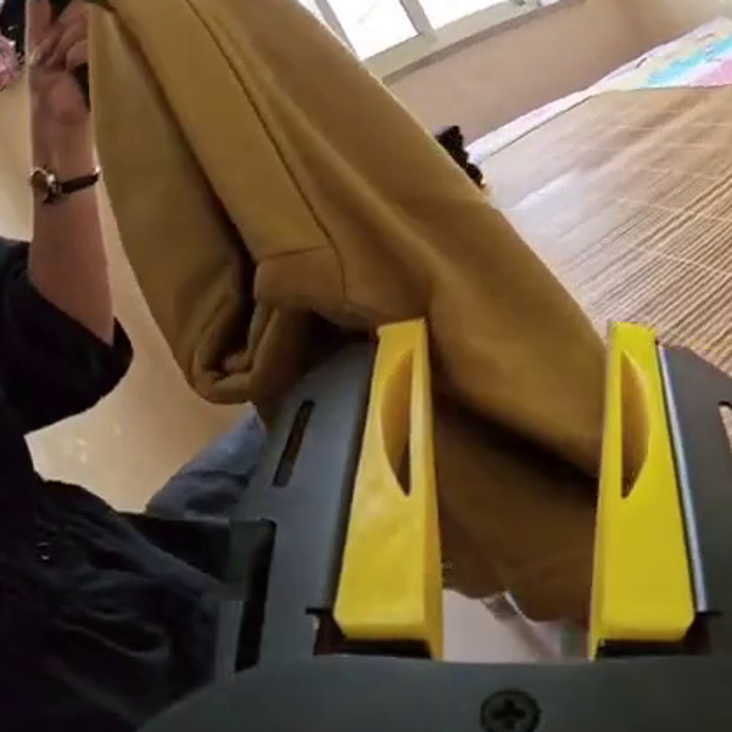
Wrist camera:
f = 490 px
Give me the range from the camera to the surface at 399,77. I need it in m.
1.59

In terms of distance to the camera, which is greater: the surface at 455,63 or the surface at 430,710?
surface at 455,63

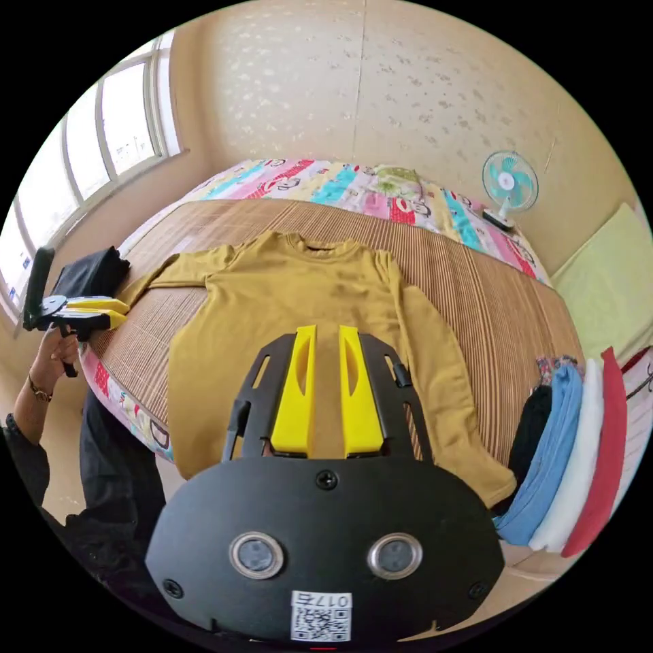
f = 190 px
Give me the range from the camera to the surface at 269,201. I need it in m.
0.65

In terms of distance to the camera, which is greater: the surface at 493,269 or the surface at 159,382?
surface at 493,269

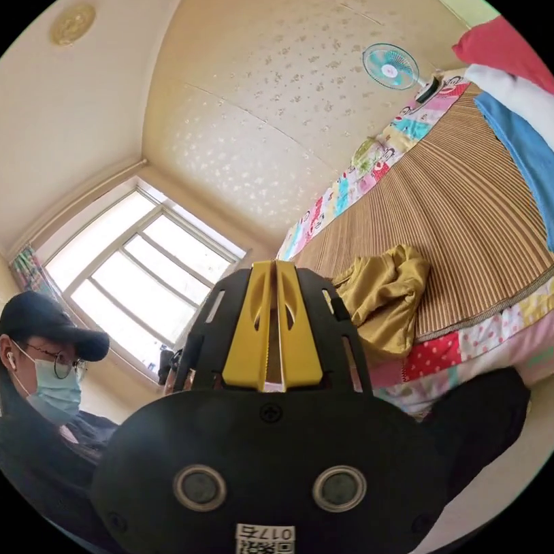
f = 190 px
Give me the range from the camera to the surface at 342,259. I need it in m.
0.71

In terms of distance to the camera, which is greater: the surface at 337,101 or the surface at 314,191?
surface at 314,191

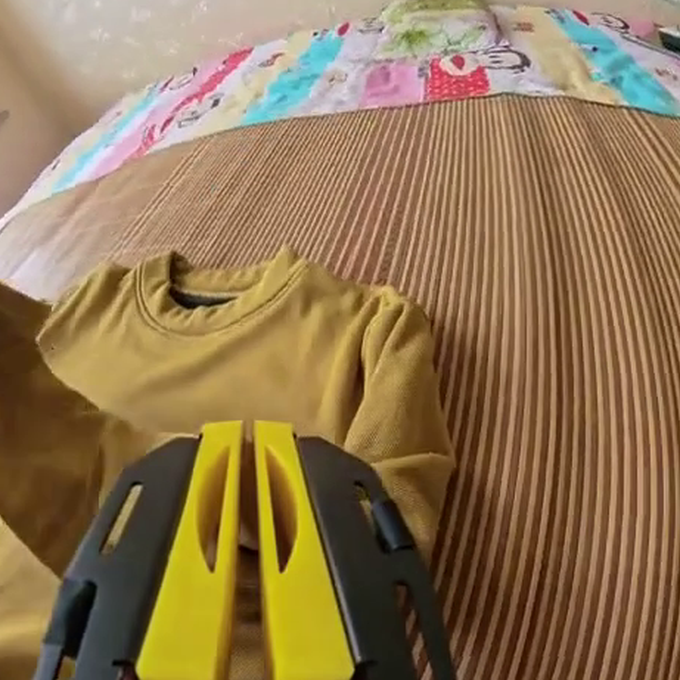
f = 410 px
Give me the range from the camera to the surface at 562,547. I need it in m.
0.19

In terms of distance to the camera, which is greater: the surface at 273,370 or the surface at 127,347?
surface at 127,347

